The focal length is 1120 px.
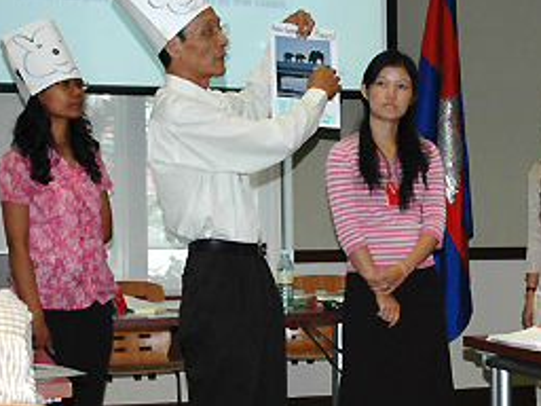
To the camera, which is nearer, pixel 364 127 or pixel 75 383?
pixel 75 383

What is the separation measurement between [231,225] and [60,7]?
291 cm

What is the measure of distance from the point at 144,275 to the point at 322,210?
3.24 ft

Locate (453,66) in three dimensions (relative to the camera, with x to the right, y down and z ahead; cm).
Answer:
(85, -63, 519)

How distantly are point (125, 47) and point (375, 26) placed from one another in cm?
126

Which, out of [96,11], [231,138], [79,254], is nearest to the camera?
[231,138]

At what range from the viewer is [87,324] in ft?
11.1

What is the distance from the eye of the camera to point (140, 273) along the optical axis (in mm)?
5811

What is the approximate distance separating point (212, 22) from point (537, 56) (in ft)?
11.8

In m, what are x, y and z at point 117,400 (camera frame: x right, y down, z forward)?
(-0.78, 1.01, 5.79)

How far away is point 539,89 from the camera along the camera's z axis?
6.22 meters

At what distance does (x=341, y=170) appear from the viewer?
361cm

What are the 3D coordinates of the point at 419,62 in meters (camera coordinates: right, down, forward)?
(0.76, -0.72, 5.75)

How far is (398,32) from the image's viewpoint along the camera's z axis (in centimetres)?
611

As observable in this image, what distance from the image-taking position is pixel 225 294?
2.87 meters

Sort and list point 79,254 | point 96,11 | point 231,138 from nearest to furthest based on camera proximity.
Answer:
1. point 231,138
2. point 79,254
3. point 96,11

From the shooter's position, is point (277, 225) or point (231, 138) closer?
point (231, 138)

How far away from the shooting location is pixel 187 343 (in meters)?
2.89

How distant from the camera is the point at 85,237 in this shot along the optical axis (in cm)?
340

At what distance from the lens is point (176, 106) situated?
9.41 ft

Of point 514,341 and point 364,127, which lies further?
point 364,127

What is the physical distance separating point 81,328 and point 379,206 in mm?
1000

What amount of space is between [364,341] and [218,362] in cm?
88
